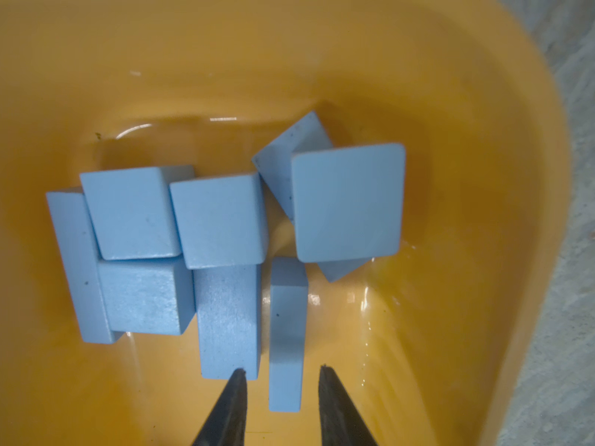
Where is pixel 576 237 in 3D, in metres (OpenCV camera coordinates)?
(0.135, 0.007, 0.128)

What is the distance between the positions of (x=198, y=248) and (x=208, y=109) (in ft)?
0.174

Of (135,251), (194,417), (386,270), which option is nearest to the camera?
(135,251)

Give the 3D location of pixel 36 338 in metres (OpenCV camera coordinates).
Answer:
(-0.103, 0.042, 0.090)

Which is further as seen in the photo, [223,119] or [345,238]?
[223,119]

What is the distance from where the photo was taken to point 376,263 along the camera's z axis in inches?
4.87

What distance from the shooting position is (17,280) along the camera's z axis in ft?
0.279

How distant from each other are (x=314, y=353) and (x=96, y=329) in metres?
0.105

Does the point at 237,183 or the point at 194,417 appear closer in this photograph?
the point at 237,183

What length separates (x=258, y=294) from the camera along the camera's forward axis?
0.363 feet

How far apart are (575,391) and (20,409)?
0.913 ft

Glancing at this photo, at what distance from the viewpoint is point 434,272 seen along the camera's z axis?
86 mm

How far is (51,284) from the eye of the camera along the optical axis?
96 millimetres

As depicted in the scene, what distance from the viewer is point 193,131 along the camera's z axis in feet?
0.354

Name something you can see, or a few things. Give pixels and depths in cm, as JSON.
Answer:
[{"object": "blue building blocks", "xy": [220, 220], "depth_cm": 8.7}, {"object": "narrow blue brick", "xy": [283, 336], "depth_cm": 10.2}]

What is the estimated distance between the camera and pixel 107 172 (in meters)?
0.082

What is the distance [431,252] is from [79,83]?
0.124 metres

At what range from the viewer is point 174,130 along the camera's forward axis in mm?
107
